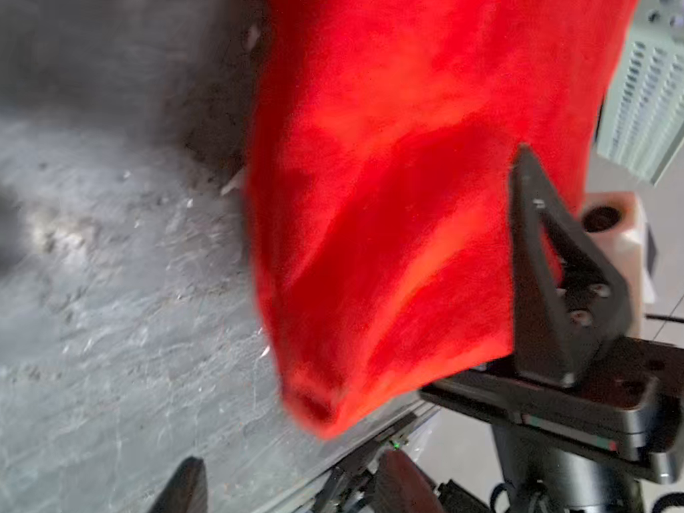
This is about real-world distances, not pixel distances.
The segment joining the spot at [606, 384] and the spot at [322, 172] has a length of 12.5 cm.
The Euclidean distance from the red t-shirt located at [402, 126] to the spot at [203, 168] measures 5.3 cm.
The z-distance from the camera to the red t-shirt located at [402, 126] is 11.6 cm.
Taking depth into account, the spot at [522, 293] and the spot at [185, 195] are 11.4 cm apart.
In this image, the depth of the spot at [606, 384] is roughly 16.5 cm.
